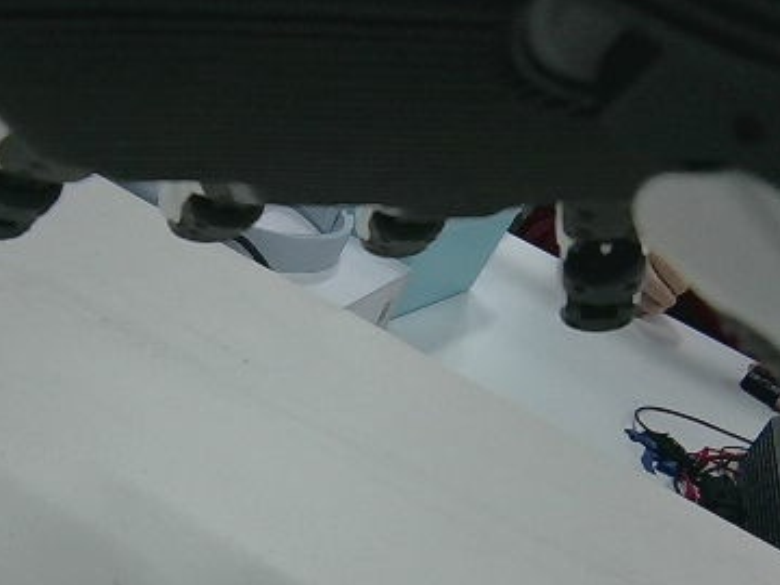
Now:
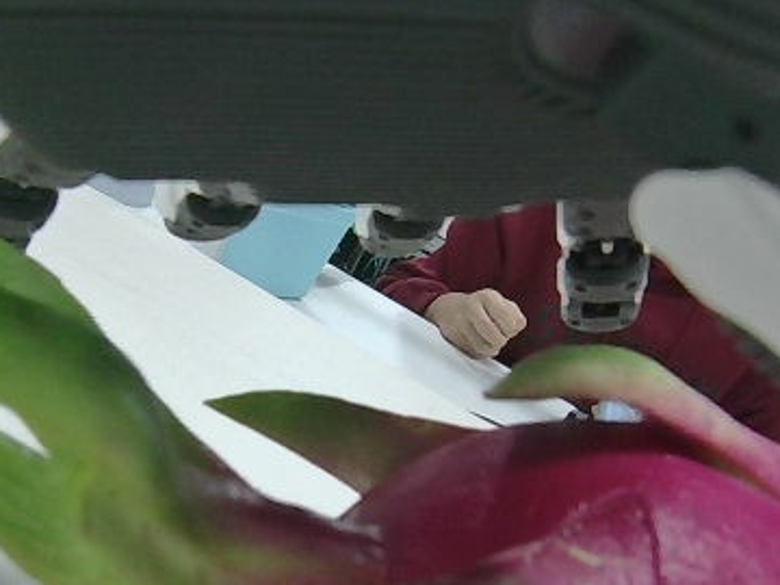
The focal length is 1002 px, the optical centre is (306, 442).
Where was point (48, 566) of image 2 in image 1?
out of view
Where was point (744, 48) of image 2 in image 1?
on the gripper
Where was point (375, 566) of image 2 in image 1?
out of view
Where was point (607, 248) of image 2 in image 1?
on the gripper
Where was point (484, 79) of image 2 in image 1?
on the gripper
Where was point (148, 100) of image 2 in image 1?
on the gripper
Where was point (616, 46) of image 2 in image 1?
on the gripper
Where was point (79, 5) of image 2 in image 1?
on the gripper
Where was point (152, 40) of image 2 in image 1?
on the gripper
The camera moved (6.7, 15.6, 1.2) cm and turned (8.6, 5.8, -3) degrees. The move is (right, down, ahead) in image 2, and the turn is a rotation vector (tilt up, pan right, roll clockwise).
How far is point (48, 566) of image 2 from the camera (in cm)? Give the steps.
Same point in image 1: out of view, so can't triangulate
Depth ≈ 13.6 cm
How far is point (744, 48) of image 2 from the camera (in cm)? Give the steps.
Same point in image 1: it moves with the camera, so can't triangulate
Depth ≈ 6.9 cm
